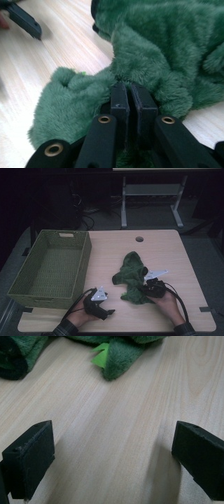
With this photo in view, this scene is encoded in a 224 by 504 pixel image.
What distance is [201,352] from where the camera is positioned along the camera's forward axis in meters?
0.158

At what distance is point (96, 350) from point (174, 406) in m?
0.085

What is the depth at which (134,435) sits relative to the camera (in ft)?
0.361

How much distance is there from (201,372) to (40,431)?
0.146 meters

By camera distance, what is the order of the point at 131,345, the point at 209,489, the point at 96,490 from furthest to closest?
the point at 131,345
the point at 96,490
the point at 209,489

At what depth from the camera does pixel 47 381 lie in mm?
128

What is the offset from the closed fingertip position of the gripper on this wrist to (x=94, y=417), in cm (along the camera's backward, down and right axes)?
(0.0, -0.9, -1.4)

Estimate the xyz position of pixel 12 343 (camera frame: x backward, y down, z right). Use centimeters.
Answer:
(-10.7, -5.7, -7.4)

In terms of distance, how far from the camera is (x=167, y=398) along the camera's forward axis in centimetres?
12.8

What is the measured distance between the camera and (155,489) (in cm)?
9.4

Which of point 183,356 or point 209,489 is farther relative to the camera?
point 183,356

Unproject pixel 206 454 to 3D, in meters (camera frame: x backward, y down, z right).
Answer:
(-0.068, 0.015, 0.040)

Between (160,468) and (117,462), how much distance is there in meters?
0.028

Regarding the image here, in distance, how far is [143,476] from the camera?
97 millimetres

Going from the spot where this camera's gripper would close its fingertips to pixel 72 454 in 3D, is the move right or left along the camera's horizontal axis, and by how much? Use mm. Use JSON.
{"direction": "left", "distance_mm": 27}

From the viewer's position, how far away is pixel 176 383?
13.6 cm

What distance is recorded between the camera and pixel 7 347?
0.108m

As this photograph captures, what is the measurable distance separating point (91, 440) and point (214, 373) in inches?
5.00

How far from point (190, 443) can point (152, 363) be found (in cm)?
9.5

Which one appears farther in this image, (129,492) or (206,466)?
(129,492)

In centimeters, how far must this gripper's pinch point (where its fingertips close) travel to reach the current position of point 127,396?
3.2

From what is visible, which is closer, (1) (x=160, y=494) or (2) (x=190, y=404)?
(1) (x=160, y=494)

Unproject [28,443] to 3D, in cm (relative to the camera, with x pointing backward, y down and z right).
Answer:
(-6.2, 1.0, -3.6)

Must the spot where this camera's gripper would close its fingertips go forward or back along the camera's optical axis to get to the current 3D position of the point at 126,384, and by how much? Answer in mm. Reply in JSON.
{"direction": "forward", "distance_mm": 18}

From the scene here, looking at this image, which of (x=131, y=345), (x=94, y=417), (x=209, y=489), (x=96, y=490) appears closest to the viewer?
(x=209, y=489)

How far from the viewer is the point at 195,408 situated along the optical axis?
0.410 feet

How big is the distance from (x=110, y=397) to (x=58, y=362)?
2.46 inches
